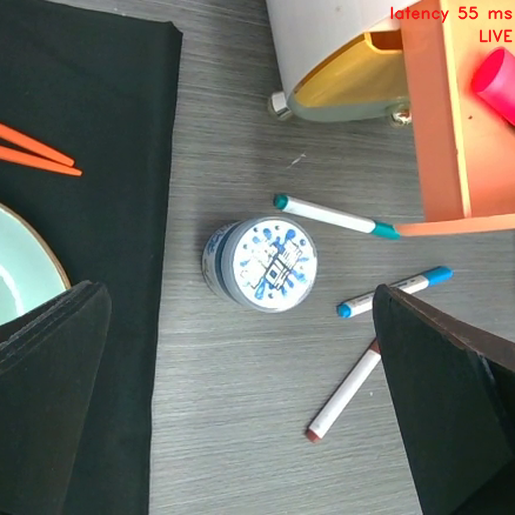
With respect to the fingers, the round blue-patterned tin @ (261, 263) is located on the right.
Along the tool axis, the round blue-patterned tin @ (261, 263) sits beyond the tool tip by 0.098 m.
